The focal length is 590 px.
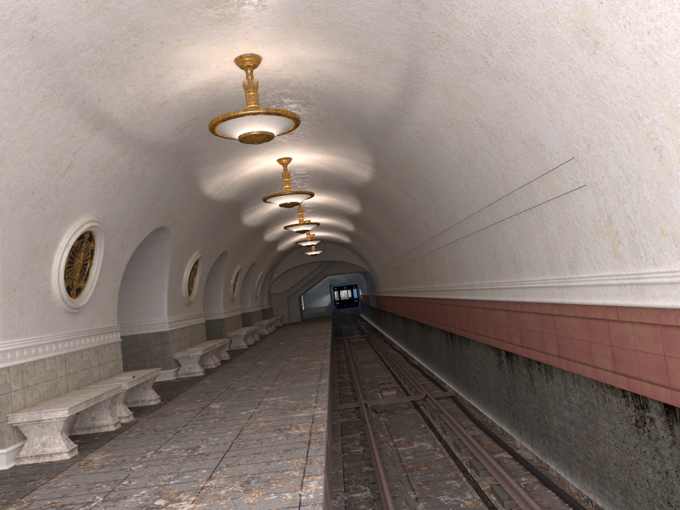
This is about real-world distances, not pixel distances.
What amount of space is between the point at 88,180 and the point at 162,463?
3528mm

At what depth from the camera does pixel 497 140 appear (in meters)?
5.91

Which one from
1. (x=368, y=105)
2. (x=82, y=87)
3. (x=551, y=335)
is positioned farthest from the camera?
(x=368, y=105)

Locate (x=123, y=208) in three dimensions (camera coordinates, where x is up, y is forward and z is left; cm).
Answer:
(66, 837, 307)

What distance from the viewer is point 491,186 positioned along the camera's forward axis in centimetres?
688

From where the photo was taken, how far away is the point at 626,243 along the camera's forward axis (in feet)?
14.3

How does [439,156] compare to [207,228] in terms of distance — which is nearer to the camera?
[439,156]

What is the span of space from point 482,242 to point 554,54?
14.1 ft

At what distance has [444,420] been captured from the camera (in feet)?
31.4

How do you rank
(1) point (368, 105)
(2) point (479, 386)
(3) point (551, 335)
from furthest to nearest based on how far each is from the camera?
1. (2) point (479, 386)
2. (1) point (368, 105)
3. (3) point (551, 335)

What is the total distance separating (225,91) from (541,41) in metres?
4.30

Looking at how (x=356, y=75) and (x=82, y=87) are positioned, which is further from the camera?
(x=356, y=75)

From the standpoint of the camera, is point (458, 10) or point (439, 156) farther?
point (439, 156)

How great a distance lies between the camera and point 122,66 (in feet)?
18.7

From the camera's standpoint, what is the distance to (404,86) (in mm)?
6484

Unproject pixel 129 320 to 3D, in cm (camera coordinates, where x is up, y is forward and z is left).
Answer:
(-131, 1181, 423)

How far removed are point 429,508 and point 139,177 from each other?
5.67 m

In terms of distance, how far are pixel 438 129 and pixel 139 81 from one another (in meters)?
3.39

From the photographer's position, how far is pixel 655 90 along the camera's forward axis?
3.44m

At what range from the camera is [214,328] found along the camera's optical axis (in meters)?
17.8

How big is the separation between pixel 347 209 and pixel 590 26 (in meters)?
13.6

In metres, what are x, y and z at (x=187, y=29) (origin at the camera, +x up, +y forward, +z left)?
(2.13, 5.57, 1.44)

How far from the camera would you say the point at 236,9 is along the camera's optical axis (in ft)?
17.7
